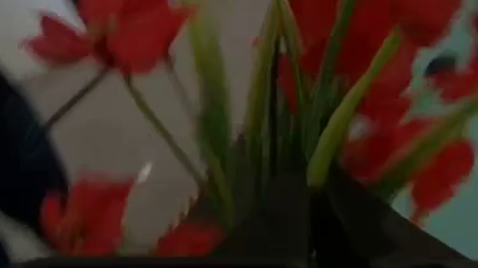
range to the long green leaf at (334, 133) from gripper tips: 1.3 centimeters
